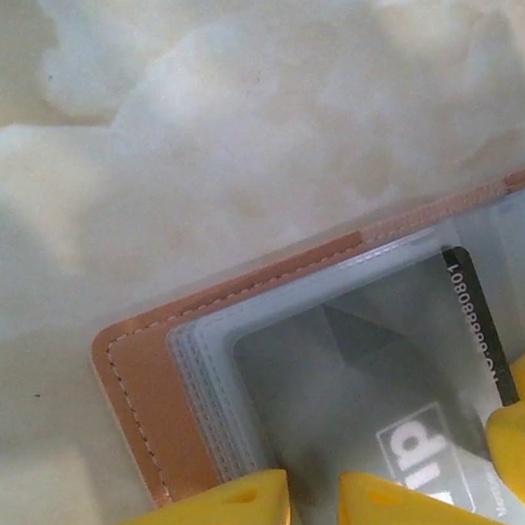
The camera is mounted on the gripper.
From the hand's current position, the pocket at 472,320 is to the right.
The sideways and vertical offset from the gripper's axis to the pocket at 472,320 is 3.5 cm to the right and 2.2 cm up.
